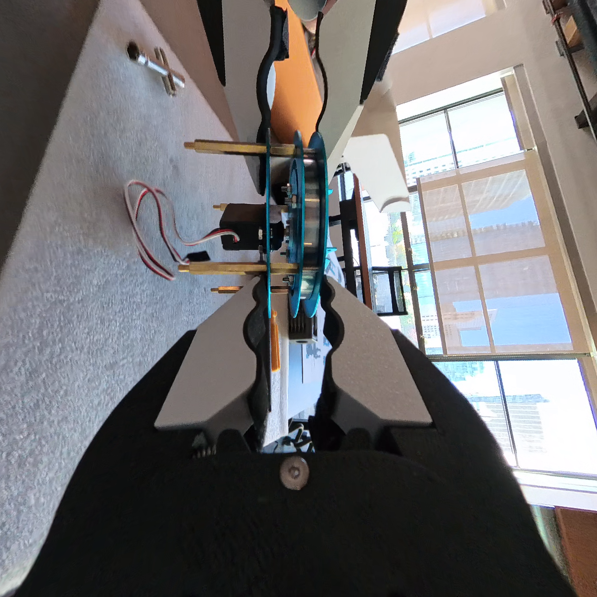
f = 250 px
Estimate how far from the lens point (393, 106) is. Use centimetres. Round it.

71 centimetres

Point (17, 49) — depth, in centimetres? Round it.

11 centimetres

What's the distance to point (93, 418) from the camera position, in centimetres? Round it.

12 centimetres

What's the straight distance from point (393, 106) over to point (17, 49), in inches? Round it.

33 inches

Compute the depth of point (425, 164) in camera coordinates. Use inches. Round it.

147 inches

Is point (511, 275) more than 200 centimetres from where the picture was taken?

yes

